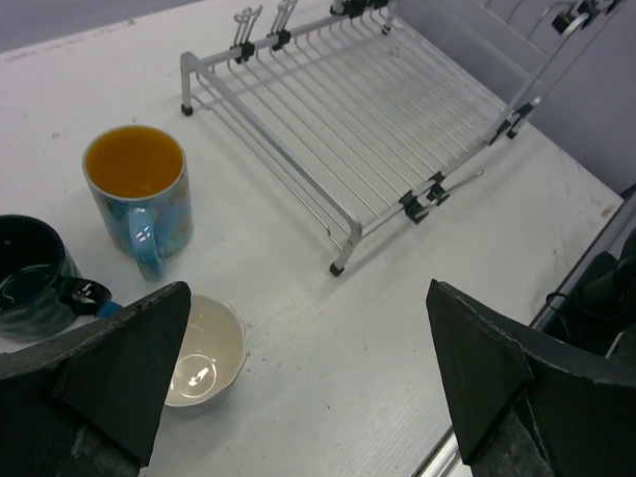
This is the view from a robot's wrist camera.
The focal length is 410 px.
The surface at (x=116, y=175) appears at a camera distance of 38 cm.
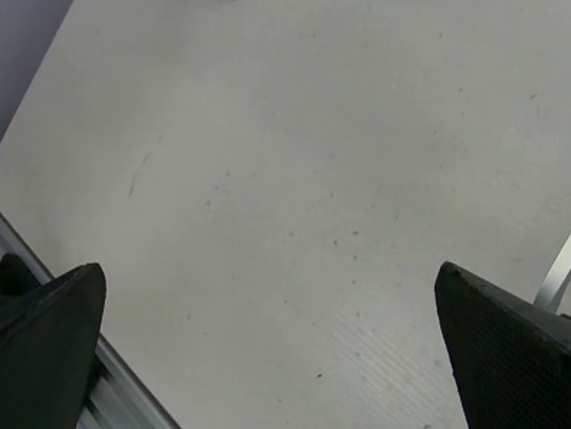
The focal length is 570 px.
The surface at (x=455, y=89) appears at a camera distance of 36 cm.
